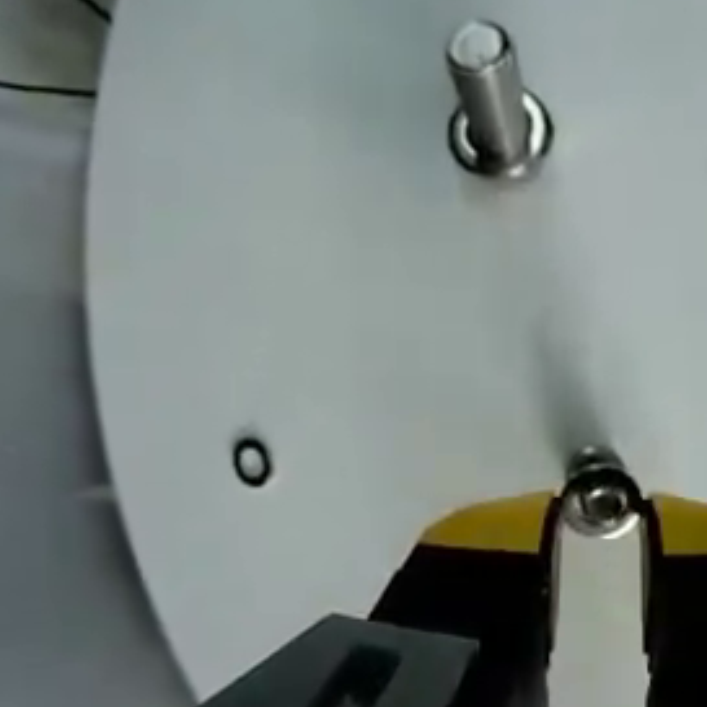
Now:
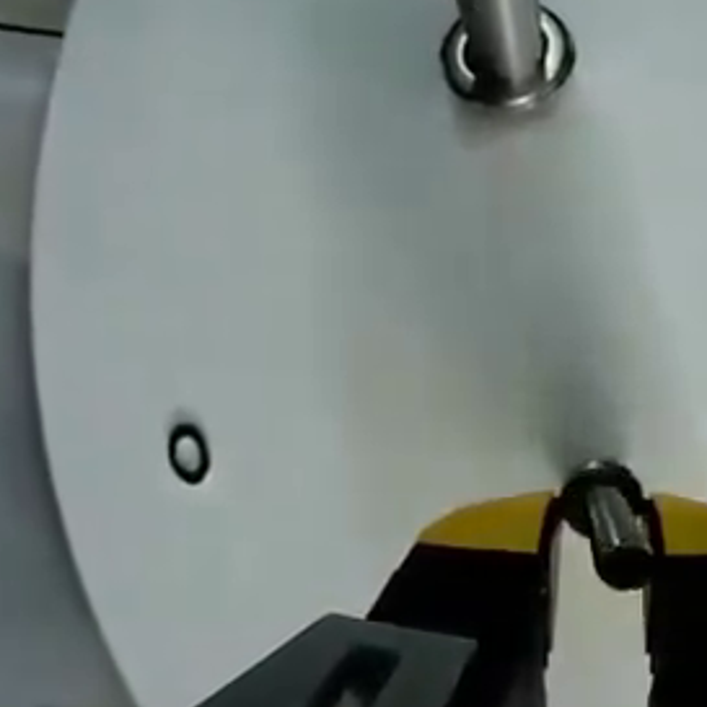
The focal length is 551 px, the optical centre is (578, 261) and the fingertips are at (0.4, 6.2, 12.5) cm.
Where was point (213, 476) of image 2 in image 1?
[275, 479]
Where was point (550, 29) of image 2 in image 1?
[533, 109]
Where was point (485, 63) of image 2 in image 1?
[483, 144]
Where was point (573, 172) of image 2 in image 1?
[561, 223]
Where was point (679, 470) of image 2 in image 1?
[676, 474]
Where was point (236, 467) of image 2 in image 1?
[298, 472]
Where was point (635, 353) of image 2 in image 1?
[616, 368]
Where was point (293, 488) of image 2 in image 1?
[344, 483]
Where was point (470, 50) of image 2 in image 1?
[471, 132]
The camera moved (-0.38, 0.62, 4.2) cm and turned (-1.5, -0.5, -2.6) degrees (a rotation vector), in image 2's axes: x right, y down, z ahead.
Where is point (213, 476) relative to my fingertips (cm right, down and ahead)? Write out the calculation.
Same point in image 1: (275, 479)
Lens distortion: too large to triangulate
Depth ~ 13.0 cm
Right of the camera ~ -11.0 cm
Down from the camera ~ 6.5 cm
Offset = (right, down, depth) - fingertips = (-11.0, 6.5, 13.0) - (0.4, 6.2, 12.5) = (-11.4, 0.3, 0.5) cm
Between the fingers? no
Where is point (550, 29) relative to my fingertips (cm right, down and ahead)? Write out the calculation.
Same point in image 1: (533, 109)
Lens distortion: too large to triangulate
Depth ~ 14.3 cm
Right of the camera ~ -0.8 cm
Down from the camera ~ -6.4 cm
Offset = (right, down, depth) - fingertips = (-0.8, -6.4, 14.3) - (0.4, 6.2, 12.5) = (-1.2, -12.6, 1.8) cm
Between the fingers? no
